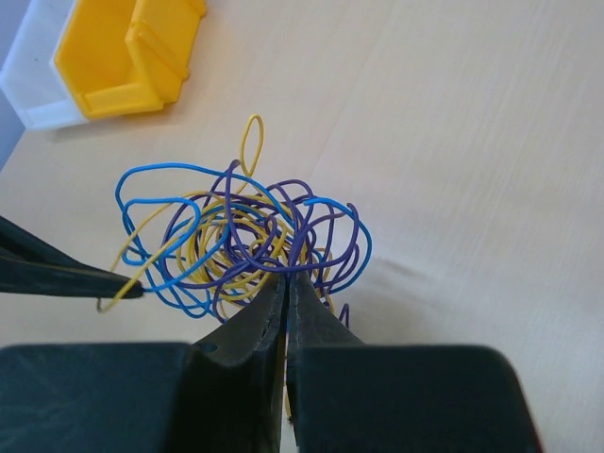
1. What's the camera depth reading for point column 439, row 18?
About 0.290m.
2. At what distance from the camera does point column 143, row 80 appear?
About 0.356m.
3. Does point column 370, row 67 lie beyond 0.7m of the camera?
No.
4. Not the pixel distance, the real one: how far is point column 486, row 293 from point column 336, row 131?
About 0.165m.
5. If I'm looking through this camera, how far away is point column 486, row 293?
About 0.217m.
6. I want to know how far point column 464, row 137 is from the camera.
About 0.252m.
